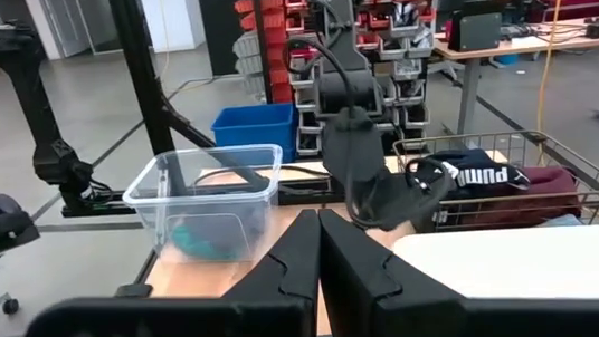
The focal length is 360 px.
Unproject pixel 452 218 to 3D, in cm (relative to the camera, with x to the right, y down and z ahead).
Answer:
(24.1, 7.9, 58.8)

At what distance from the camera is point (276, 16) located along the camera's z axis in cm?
254.4

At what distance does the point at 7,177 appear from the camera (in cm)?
292.6

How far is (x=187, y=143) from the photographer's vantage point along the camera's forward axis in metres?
0.764

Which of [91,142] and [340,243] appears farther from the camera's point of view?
[91,142]

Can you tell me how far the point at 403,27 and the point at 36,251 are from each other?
99.10 inches

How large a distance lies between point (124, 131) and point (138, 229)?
190.7 centimetres

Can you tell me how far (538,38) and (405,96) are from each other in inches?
31.63

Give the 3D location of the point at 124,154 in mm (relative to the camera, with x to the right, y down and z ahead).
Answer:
(-1591, -126, 3180)

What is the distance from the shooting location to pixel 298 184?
0.817 meters

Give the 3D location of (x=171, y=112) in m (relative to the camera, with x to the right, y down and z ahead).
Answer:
(-0.249, -0.109, 0.684)

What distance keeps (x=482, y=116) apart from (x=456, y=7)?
1359mm

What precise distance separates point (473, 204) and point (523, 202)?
6.8 centimetres

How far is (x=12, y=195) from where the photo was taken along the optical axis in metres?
2.658

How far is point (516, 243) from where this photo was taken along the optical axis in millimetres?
329

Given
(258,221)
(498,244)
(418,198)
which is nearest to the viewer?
(498,244)

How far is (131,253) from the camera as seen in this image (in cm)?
195.5

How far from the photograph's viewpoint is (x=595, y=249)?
329mm

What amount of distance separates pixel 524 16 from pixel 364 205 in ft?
9.252

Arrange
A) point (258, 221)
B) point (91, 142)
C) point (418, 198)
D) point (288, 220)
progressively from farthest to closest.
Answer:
point (91, 142), point (288, 220), point (258, 221), point (418, 198)

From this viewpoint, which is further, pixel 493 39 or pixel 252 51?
pixel 252 51

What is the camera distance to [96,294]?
1.704 meters

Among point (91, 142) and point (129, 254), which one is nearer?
point (129, 254)
